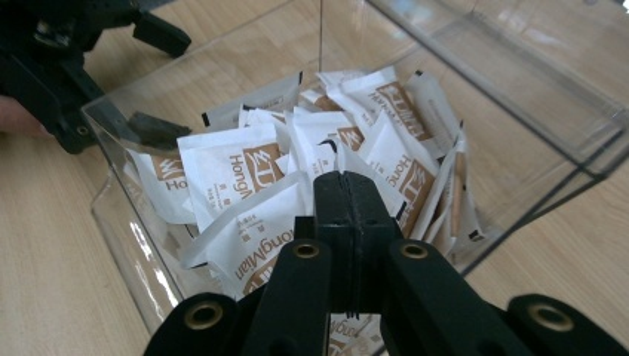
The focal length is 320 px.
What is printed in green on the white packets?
The printing is brown, not green
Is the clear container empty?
No, it has a pile of packets in it.
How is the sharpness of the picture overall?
Slightly soft and grainy
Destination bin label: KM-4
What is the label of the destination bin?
KM-4
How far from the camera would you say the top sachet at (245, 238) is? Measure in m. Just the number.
0.136
